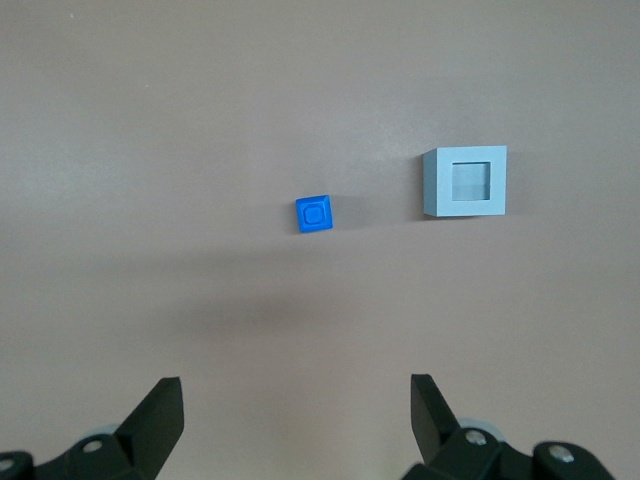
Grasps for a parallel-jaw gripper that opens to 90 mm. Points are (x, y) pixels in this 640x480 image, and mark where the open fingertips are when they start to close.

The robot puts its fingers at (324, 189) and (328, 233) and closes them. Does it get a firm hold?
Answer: Yes

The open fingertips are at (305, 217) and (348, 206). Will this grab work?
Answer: No

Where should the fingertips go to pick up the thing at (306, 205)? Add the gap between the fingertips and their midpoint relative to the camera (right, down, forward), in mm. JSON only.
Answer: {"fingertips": [[291, 216], [338, 209]], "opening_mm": 67, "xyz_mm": [-13, -39, 544]}

